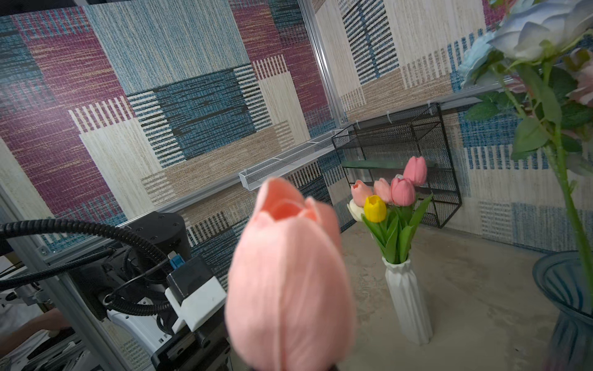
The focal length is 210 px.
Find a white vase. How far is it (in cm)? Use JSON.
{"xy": [400, 276], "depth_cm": 39.2}
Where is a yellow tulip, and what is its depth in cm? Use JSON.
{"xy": [375, 209], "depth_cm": 32.9}
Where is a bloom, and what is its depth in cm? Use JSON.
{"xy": [381, 184], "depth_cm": 37.0}
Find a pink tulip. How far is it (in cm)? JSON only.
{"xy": [414, 173], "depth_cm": 34.7}
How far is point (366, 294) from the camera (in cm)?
58.0
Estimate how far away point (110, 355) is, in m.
0.60
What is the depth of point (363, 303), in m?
0.56
